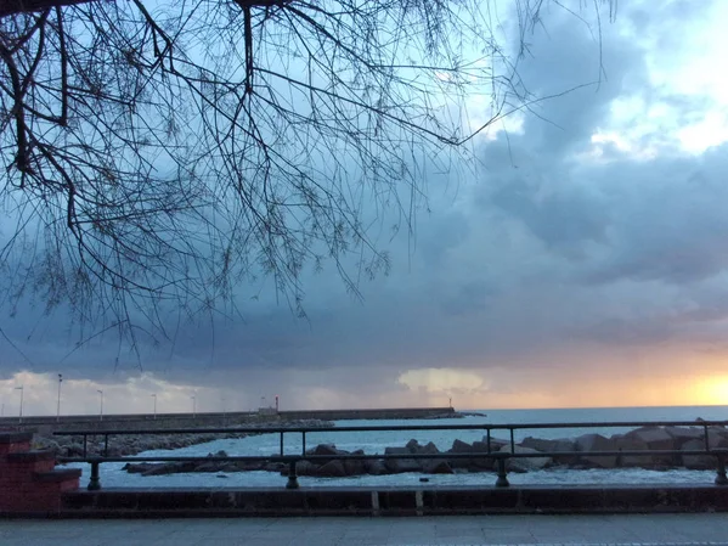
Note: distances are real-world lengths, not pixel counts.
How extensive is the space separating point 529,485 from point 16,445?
694 cm

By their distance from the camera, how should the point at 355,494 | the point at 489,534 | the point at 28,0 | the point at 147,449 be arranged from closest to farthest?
the point at 28,0 → the point at 489,534 → the point at 355,494 → the point at 147,449

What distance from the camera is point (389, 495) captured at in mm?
9070

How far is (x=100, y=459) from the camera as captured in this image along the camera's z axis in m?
9.60

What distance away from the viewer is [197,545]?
24.9 ft

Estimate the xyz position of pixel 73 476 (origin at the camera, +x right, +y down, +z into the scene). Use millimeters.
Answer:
(-4042, 2824, 9597)

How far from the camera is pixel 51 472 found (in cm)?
933

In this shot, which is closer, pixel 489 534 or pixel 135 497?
pixel 489 534

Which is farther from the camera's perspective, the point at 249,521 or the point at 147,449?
the point at 147,449

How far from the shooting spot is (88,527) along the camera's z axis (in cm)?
874

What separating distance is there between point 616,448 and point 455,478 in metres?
10.8

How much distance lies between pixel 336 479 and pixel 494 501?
1406 centimetres

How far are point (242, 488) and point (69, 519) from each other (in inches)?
89.7

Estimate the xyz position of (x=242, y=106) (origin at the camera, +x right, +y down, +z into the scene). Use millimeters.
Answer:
(-895, -1226, 5079)

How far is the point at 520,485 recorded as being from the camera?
30.5ft

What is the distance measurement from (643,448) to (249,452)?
2687 centimetres

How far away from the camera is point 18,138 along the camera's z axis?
5.31 metres

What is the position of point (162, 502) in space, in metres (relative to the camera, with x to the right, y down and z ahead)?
(-2.74, 3.12, 9.35)

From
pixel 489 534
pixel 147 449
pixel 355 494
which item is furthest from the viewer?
pixel 147 449

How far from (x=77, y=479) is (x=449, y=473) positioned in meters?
13.4

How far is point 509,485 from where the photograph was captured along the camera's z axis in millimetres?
9248

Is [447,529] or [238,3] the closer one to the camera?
[238,3]

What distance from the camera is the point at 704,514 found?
338 inches
